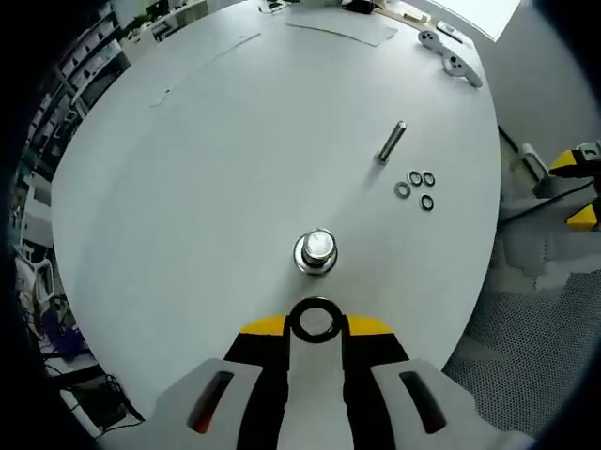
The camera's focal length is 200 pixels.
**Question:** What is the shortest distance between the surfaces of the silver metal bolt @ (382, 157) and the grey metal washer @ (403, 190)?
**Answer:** 1 in

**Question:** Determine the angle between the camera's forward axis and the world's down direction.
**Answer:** 13°

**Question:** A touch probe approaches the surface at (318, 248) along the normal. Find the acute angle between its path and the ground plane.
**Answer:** 83°

